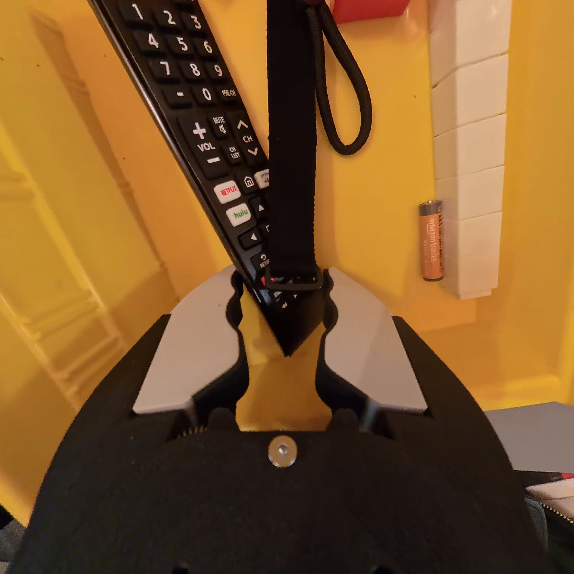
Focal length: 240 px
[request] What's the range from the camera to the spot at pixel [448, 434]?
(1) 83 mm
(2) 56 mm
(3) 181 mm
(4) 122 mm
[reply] 2
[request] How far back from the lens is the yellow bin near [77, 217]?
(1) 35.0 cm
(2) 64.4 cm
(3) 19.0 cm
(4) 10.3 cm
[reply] 4
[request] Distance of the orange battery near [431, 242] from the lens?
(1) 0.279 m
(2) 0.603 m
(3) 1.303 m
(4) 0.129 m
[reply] 4
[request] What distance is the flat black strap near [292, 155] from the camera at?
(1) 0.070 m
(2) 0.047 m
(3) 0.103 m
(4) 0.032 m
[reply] 3
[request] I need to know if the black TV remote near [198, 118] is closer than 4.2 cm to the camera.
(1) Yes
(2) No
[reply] 2
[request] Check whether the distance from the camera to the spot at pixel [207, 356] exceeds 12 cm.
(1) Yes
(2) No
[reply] 2
